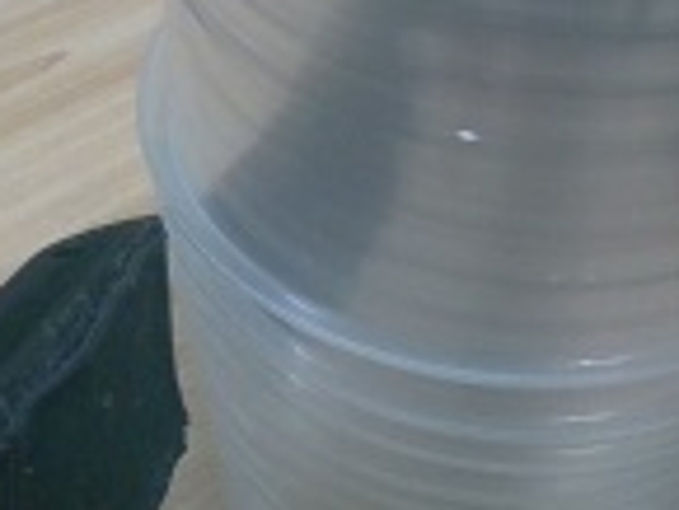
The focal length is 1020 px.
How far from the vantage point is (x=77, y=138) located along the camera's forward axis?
0.240 metres

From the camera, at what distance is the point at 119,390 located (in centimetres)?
8.7

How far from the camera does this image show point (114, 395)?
0.087 meters

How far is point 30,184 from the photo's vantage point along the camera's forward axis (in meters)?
0.230

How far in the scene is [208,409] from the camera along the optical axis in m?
0.190

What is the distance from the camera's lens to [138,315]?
0.303 ft

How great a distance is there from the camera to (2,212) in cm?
22.5

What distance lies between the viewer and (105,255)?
0.310 ft
